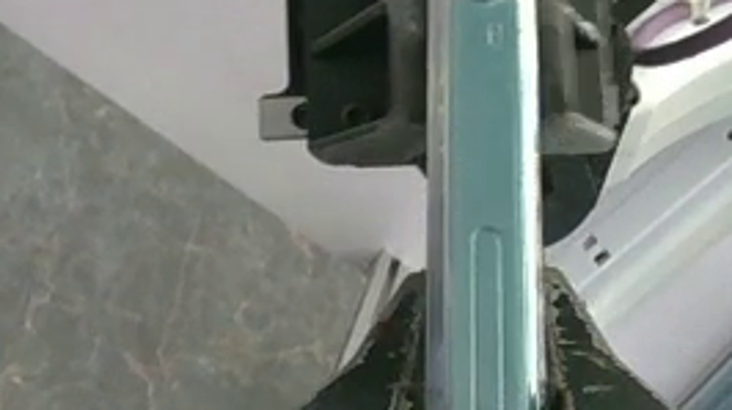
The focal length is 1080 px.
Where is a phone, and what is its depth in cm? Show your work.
Location: (474, 130)
Edges: (431, 188), (539, 189)
Size in the image = √((539 - 431)² + (189 - 188)²) = 108 px
Actual size ≈ 1.0 cm
Depth = focal length × actual size / size in the image = 1080 × 1.0 / 108 = 10.0 cm
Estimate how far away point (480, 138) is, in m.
0.105
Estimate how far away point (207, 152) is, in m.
0.865
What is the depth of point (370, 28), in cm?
21.7
